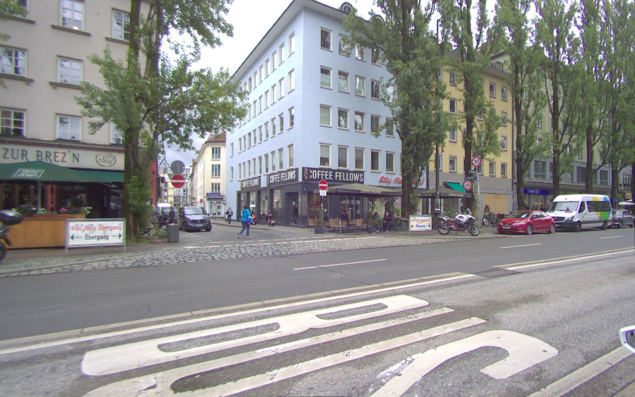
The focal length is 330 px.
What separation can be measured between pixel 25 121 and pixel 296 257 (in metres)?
16.7

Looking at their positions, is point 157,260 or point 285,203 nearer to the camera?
point 157,260

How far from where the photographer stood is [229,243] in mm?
12788

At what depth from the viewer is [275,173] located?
2798cm

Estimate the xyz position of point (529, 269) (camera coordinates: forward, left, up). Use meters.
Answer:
(7.00, -4.50, -1.42)

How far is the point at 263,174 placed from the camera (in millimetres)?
30937

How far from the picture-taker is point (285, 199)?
26.9 metres

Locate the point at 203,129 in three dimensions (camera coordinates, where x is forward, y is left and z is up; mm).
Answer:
(14891, 5317, 3132)

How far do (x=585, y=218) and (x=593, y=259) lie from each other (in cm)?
1918

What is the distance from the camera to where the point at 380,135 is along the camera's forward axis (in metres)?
28.5

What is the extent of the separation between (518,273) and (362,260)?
3770 millimetres

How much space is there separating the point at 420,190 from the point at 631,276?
19316mm

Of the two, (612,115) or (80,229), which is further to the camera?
(612,115)

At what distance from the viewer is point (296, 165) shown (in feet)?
81.6

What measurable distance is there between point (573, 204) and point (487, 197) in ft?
45.5

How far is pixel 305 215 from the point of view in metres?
24.5

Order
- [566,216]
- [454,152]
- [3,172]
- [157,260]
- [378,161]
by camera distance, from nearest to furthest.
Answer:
[157,260] → [3,172] → [566,216] → [378,161] → [454,152]

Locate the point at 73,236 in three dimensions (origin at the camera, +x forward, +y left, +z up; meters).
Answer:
(9.68, 7.31, -1.00)

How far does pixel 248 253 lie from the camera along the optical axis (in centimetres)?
1074

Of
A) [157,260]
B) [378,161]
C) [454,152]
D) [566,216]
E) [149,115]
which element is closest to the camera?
[157,260]

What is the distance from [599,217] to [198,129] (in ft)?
92.2

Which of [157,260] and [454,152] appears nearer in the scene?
[157,260]

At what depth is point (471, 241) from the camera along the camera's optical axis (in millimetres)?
14108
